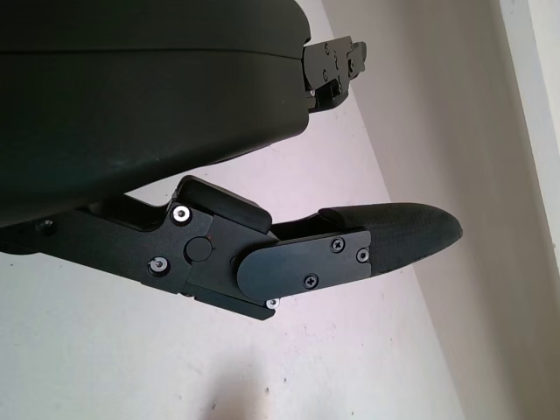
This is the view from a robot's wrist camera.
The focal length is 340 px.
Q: Between pixel (x=90, y=350) and pixel (x=216, y=201), what's closest to the camera? Reply in plain English.
A: Comparing how far pixel (x=90, y=350) and pixel (x=216, y=201) are from the camera, the nearer is pixel (x=216, y=201).
Q: Between pixel (x=226, y=280) and pixel (x=489, y=164), what's closest to the camera? Reply in plain English.
A: Comparing how far pixel (x=226, y=280) and pixel (x=489, y=164) are from the camera, the nearer is pixel (x=226, y=280).
Q: At what distance from the camera does pixel (x=252, y=227) appear? Measure in cm. Reply in plain English.
A: The camera is separated from pixel (x=252, y=227) by 8.1 cm.
Q: i need the depth for pixel (x=186, y=221)
Measure in cm. Reply in plain English.
A: The z-distance from the camera to pixel (x=186, y=221) is 7.5 cm.
Q: What distance separates pixel (x=216, y=201) from pixel (x=90, y=350)? Measure in cm. Reply in plain English.
A: The real-world distance between pixel (x=216, y=201) and pixel (x=90, y=350) is approximately 12.7 cm.
Q: Estimate the true distance between pixel (x=186, y=221) and pixel (x=489, y=164). Measure in cm. Reply in plain English.
A: Going straight from pixel (x=186, y=221) to pixel (x=489, y=164) covers 49.8 cm.
Q: Pixel (x=226, y=280) is how far from pixel (x=252, y=227)? Measure in cm. Reply in plain English.
A: A string stretched from pixel (x=252, y=227) to pixel (x=226, y=280) would measure 1.4 cm.
Q: From this vantage point, how far off is pixel (x=258, y=261)? Measure in cm. Reply in plain English.
A: Relative to the camera, pixel (x=258, y=261) sits at a depth of 8.0 cm.
